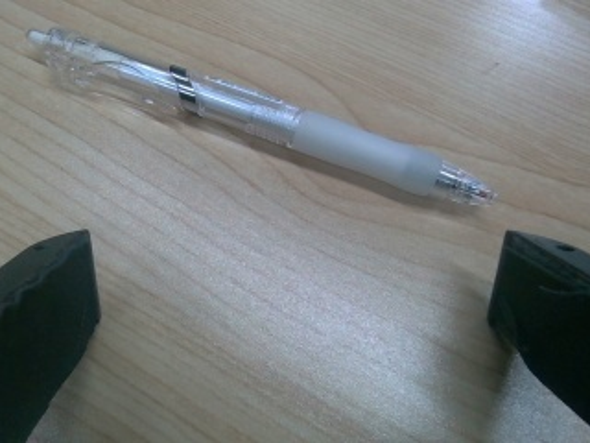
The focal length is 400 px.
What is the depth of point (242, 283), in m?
0.100
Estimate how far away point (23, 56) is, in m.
0.136
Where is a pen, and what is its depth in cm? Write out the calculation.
Pixel: (91, 67)
Opposite edges: (43, 51), (495, 194)
Span in the image = sqrt((495 - 43)**2 + (194 - 51)**2) = 474 px
True span ~ 14.2 cm
Distance = focal length * true span / span in the image = 400 * 14.2 / 474 = 12.0 cm
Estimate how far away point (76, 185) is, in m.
0.113
